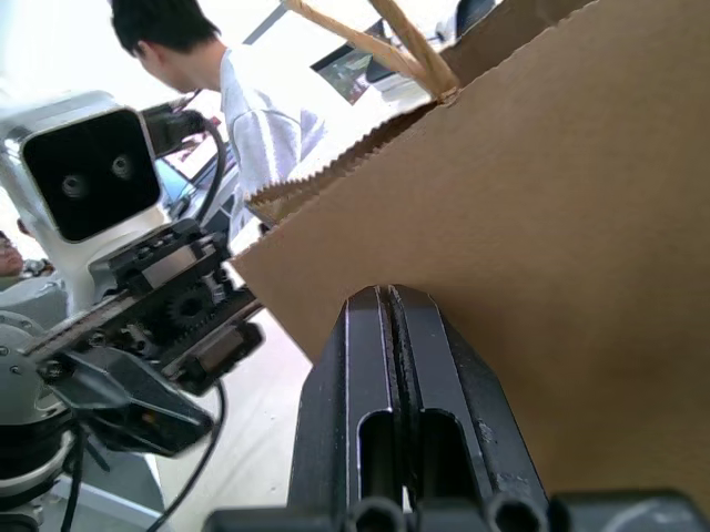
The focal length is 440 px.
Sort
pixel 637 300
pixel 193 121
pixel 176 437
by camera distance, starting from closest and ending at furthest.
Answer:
1. pixel 637 300
2. pixel 176 437
3. pixel 193 121

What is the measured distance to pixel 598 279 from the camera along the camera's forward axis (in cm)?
8.9

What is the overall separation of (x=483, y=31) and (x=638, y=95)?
7.9 centimetres

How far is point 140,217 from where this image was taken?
0.529 feet

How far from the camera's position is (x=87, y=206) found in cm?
14.6

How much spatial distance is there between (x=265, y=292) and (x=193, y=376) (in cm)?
4.3

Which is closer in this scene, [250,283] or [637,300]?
[637,300]

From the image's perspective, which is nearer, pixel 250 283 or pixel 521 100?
pixel 521 100

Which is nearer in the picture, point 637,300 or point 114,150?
point 637,300

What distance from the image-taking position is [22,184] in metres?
0.14

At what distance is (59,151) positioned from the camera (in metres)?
0.13

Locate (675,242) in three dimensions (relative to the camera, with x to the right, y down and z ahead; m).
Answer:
(0.062, -0.005, 0.081)

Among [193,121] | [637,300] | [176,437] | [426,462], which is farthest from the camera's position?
[193,121]

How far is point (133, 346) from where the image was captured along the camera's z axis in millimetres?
147

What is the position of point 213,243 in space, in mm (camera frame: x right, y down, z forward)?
(-50, -9, 161)

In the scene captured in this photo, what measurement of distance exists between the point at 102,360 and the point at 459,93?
0.12 m

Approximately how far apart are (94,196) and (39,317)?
0.10 metres

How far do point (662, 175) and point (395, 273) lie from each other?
0.182 feet

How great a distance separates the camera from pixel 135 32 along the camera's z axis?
0.89 metres

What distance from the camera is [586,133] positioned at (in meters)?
0.08

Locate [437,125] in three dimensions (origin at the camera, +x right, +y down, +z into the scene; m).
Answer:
(0.018, -0.028, 0.087)

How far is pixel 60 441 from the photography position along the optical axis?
0.814ft
